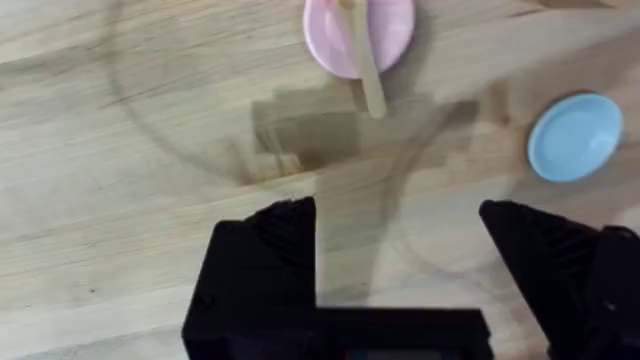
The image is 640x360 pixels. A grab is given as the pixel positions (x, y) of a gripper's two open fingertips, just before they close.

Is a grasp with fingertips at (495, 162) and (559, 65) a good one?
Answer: No

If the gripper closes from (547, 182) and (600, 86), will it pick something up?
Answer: Yes

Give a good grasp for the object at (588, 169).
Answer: [[536, 179], [603, 88]]

